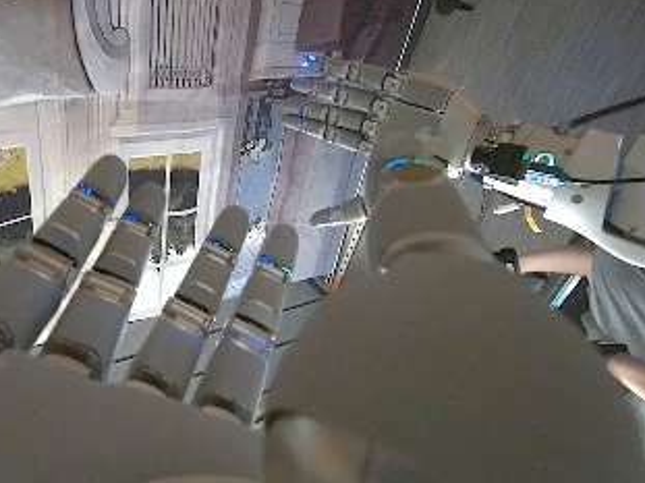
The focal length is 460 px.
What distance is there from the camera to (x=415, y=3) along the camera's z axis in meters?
1.210

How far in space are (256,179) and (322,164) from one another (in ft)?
0.696

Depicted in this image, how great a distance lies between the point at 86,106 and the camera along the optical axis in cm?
74.4

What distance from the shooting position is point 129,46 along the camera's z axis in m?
0.750

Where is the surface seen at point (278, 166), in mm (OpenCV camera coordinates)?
(-111, -163, 1113)

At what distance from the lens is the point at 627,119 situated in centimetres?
189.8

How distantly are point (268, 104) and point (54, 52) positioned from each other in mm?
453

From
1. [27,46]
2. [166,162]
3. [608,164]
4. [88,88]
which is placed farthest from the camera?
[166,162]

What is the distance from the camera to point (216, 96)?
91.1 cm

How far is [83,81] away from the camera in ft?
2.368

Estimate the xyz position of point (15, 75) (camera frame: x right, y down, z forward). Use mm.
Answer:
(-465, -237, 636)

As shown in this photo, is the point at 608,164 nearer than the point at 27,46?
Yes

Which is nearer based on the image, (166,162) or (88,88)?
(88,88)

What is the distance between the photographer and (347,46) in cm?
111.1

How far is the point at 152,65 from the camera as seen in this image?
2.601 ft

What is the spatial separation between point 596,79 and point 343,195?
113.1 centimetres

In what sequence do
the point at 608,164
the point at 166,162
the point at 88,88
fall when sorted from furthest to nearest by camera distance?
the point at 166,162
the point at 88,88
the point at 608,164

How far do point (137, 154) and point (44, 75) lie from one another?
0.210 meters

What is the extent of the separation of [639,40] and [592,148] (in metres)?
1.669

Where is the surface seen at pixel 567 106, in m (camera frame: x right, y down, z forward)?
(0.871, -0.452, 2.004)

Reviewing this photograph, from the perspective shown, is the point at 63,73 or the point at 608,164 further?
the point at 63,73

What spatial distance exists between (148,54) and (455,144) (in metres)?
0.557

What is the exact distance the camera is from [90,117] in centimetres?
75.5
